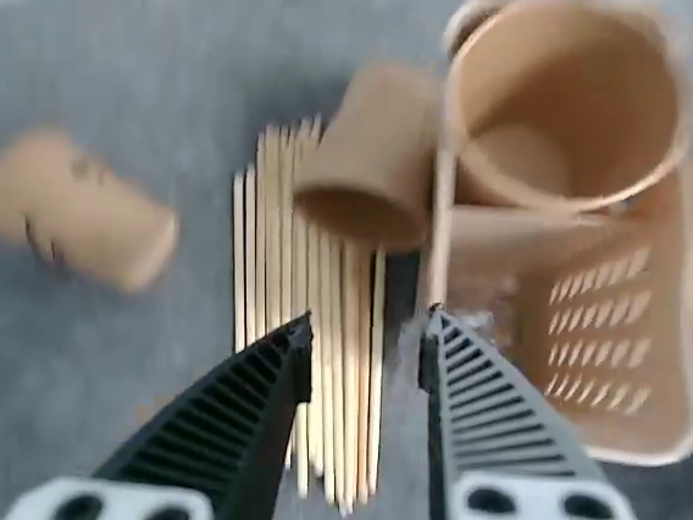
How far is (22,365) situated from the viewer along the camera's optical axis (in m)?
0.325

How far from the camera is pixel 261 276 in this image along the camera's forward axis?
326 millimetres

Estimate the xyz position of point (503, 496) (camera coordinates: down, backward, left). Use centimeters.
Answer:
(3.2, -7.6, -2.1)

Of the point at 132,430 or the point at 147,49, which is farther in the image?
the point at 147,49

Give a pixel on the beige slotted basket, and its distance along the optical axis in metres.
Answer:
(592, 324), 0.238 metres

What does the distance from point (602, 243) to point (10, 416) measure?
0.330 m

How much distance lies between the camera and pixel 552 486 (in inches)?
3.00

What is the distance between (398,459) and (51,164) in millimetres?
241

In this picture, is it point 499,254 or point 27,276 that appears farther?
point 27,276

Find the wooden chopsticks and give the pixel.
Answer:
[315, 308]

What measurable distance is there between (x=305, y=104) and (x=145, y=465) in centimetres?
29.2

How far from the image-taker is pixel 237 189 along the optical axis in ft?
1.107

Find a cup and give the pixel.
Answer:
(369,158)

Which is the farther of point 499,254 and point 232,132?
point 232,132

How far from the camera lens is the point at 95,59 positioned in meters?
0.365

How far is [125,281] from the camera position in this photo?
294 mm

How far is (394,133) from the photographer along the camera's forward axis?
266mm

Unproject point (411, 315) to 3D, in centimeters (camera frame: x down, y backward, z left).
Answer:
(3.2, -31.6, -3.7)

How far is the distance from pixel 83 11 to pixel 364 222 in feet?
0.817

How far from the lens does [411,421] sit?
30.5cm
